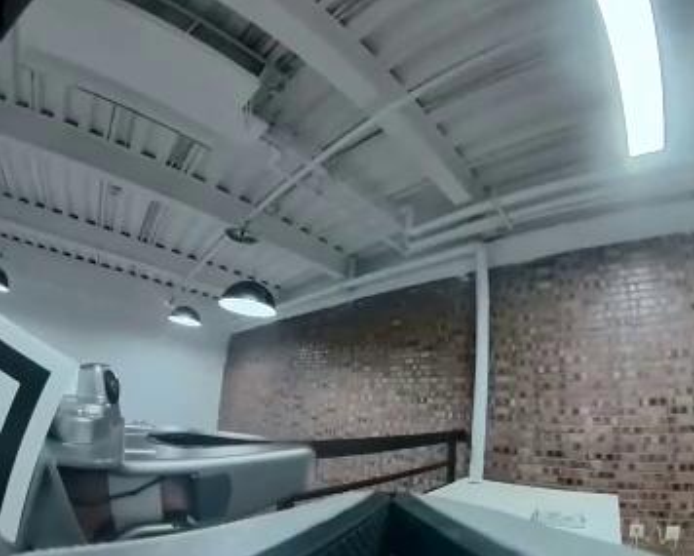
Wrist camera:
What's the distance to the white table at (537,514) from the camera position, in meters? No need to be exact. 0.8 m.
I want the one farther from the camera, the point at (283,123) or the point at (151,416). The point at (151,416).
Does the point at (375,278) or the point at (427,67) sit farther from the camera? The point at (375,278).
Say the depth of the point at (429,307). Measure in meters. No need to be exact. 2.8 m.
